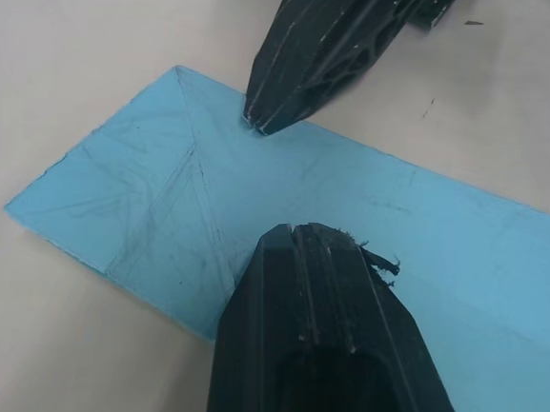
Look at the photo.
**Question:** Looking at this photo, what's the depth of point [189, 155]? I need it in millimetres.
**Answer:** 106 millimeters

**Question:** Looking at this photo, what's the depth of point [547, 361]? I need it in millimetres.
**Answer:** 82 millimeters

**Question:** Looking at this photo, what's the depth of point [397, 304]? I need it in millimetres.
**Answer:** 67 millimeters

